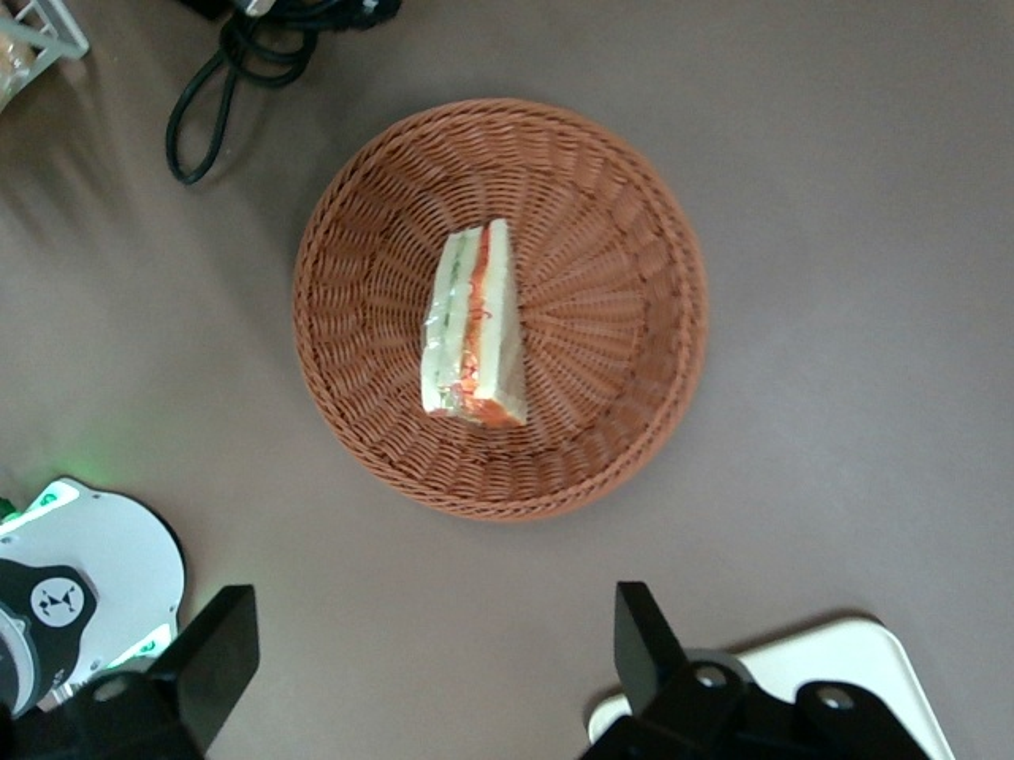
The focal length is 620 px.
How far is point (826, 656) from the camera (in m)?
0.49
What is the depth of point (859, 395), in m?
0.45
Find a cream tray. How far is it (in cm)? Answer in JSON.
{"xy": [864, 649], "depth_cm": 48.7}
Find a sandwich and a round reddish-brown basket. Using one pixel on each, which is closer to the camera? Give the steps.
Sandwich: pixel (472, 325), depth ≈ 39.2 cm
Round reddish-brown basket: pixel (610, 317), depth ≈ 45.6 cm
Comparison: 39.2 < 45.6
Closer: sandwich
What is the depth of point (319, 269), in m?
0.45
